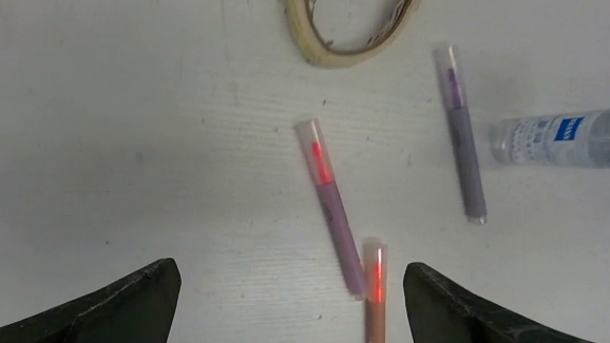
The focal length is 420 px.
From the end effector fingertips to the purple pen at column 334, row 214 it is 12 cm.
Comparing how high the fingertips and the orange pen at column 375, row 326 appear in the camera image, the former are higher.
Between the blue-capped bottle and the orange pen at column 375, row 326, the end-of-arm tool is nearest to the orange pen.
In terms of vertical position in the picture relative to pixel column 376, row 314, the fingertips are further up.
